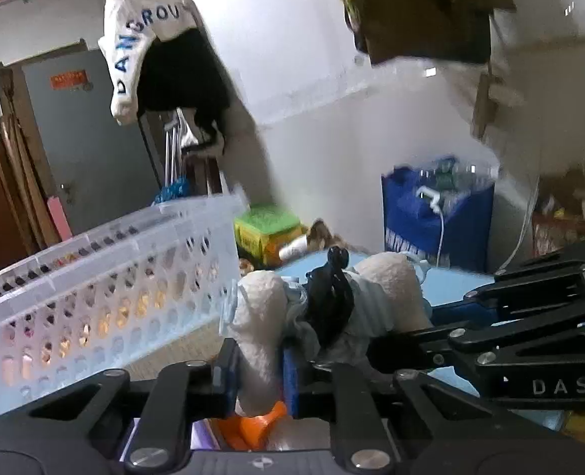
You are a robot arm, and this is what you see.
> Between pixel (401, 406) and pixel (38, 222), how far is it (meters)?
About 2.693 m.
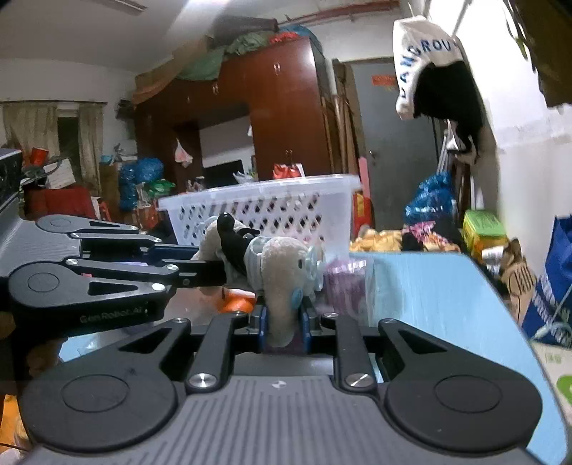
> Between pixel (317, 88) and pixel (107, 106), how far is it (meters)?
About 3.095 m.
